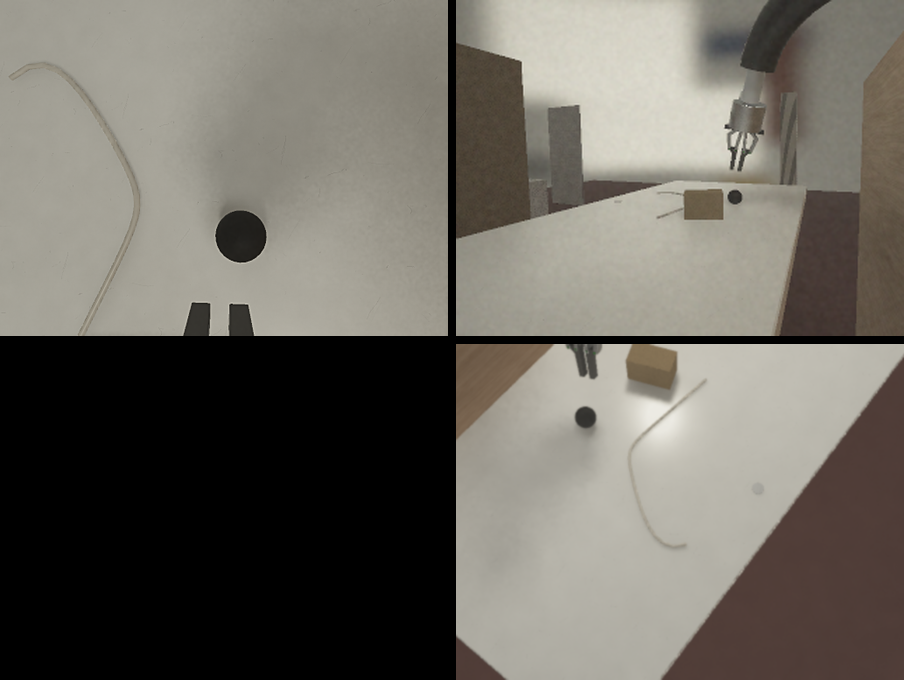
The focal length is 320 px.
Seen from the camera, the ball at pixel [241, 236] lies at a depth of 22.8 centimetres.
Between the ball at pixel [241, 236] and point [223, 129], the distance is 10.3 centimetres.
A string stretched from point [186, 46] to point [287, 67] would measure 10.0 centimetres.
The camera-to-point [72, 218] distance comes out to 29.9 centimetres.
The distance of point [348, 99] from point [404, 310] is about 17.1 centimetres.
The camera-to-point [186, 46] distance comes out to 31.0 centimetres.
